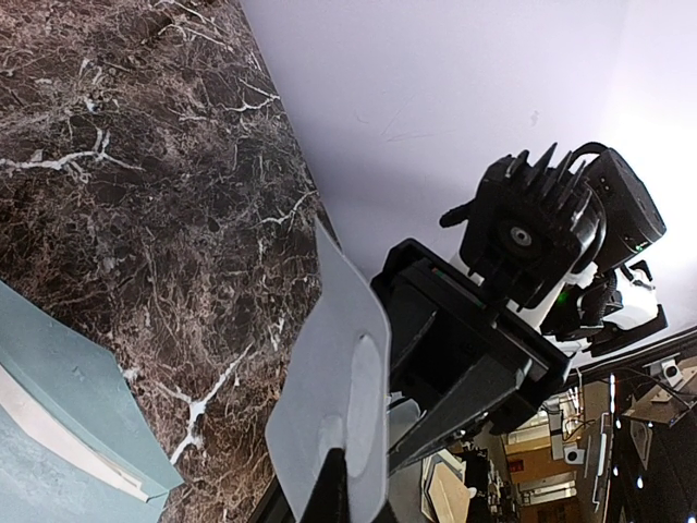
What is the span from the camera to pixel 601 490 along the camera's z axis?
0.470 m

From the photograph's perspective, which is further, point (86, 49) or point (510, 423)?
point (86, 49)

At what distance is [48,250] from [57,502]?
158 mm

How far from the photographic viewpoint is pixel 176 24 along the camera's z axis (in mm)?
371

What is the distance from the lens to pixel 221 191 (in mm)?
384

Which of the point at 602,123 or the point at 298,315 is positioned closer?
the point at 298,315

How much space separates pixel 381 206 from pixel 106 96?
501 mm

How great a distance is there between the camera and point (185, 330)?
28.8 cm

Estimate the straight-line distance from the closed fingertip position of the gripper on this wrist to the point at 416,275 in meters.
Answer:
0.091

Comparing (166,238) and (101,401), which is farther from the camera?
(166,238)

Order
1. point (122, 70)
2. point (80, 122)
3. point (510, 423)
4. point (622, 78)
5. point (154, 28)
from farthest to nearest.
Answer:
1. point (622, 78)
2. point (154, 28)
3. point (122, 70)
4. point (80, 122)
5. point (510, 423)

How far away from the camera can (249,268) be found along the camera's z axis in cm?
39.3

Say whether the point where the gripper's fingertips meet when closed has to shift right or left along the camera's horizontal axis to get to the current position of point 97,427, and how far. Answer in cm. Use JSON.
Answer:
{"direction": "left", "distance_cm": 15.3}

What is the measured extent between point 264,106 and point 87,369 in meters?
0.467

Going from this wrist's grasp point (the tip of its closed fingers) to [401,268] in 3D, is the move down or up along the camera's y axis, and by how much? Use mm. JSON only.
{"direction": "up", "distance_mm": 51}

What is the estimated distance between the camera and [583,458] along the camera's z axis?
26.04 inches

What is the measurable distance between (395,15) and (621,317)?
0.585 metres

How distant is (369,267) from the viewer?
2.362 feet

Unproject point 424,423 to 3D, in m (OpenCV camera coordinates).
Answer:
(0.031, 0.058, 0.125)

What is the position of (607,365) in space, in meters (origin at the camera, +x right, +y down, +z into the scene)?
(0.546, 0.209, 0.607)

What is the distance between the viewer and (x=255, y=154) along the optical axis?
46.7cm

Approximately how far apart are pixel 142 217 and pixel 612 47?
0.738 m

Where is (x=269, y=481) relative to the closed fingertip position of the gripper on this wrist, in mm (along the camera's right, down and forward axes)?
(-69, 155, 220)

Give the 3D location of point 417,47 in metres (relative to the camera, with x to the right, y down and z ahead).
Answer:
(0.136, -0.373, 0.565)

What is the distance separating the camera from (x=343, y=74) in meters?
0.618

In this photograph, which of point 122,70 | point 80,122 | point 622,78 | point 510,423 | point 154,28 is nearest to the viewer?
point 510,423

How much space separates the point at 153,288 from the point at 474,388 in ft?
0.799
